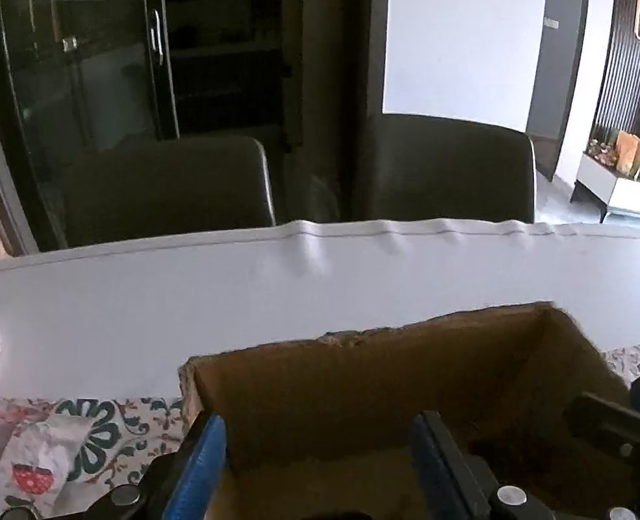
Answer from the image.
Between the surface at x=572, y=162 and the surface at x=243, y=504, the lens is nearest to the surface at x=243, y=504.
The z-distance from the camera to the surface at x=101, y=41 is 1125mm.
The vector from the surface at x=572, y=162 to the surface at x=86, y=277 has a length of 3028mm.
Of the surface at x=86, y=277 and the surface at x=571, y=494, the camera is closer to the surface at x=571, y=494.
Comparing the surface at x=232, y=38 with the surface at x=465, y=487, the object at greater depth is the surface at x=232, y=38.
